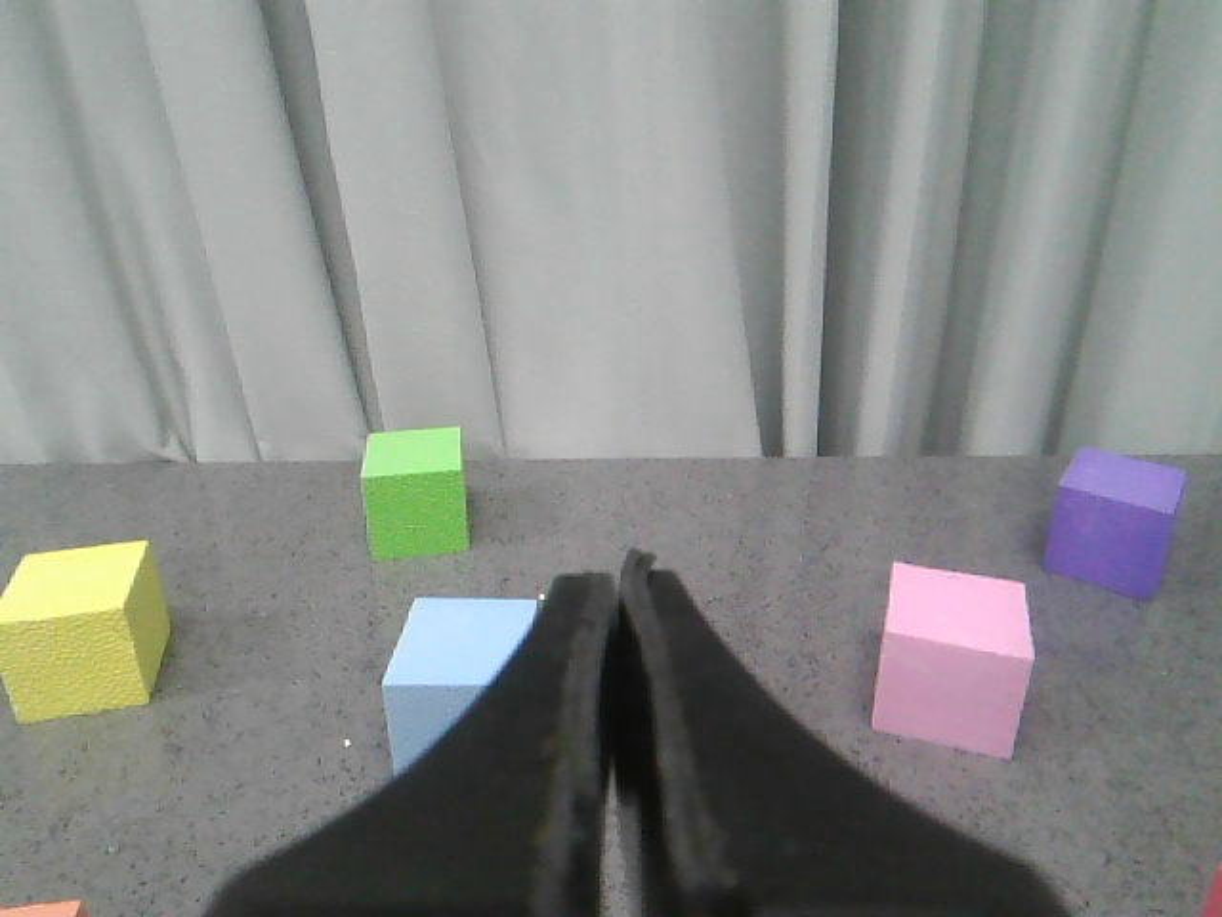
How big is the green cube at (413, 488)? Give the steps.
Physical size ≈ 8.1 cm
Endpoints: (408, 431), (420, 555)
Size in pixels = √((420 - 408)² + (555 - 431)²) = 125 px
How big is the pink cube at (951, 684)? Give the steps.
Physical size ≈ 8.0 cm
Endpoints: (942, 743), (969, 576)
Size in pixels = √((969 - 942)² + (743 - 576)²) = 169 px
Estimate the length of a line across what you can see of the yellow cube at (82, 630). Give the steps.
Physical size ≈ 8.3 cm
Endpoints: (71, 550), (94, 711)
Size in pixels = √((94 - 71)² + (711 - 550)²) = 163 px
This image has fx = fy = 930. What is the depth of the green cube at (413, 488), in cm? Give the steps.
Depth = focal length × physical size / size in pixels = 930 × 8.1 / 125 = 60.3 cm
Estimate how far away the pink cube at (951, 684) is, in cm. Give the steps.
Depth = focal length × physical size / size in pixels = 930 × 8.0 / 169 = 44.0 cm
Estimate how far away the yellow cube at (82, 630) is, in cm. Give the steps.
Depth = focal length × physical size / size in pixels = 930 × 8.3 / 163 = 47.4 cm
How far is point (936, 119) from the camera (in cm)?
63.0
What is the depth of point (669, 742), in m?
0.07
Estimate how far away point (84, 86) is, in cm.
63.4
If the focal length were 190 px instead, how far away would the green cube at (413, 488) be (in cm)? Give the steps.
Depth = focal length × physical size / size in pixels = 190 × 8.1 / 125 = 12.3 cm
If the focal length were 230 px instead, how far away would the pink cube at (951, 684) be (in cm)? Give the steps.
Depth = focal length × physical size / size in pixels = 230 × 8.0 / 169 = 10.9 cm
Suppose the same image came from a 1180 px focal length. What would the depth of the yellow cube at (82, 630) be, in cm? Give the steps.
Depth = focal length × physical size / size in pixels = 1180 × 8.3 / 163 = 60.1 cm
